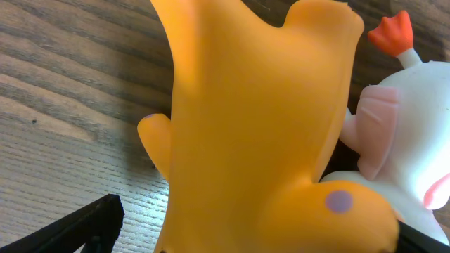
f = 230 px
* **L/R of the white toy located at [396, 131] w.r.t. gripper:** Right
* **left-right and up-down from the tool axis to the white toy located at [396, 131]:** Right by 2.7 inches, up by 1.2 inches
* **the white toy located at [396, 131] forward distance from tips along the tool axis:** 0.4 inches
